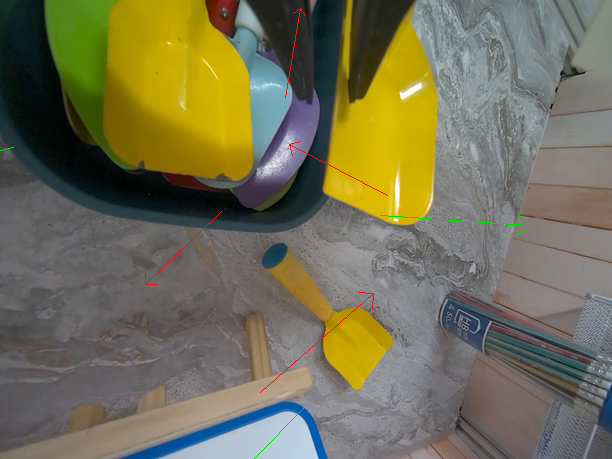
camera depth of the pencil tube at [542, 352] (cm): 27.5
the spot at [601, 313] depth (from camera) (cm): 31.4
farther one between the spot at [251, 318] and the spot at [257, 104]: spot at [251, 318]
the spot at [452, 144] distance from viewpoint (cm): 32.9
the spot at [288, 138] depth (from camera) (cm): 18.7
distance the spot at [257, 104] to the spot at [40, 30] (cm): 10.0
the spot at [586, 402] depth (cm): 23.7
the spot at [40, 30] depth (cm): 13.2
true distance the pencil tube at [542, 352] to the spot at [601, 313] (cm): 13.8
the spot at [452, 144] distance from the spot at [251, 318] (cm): 31.9
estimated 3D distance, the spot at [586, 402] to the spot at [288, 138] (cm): 38.2
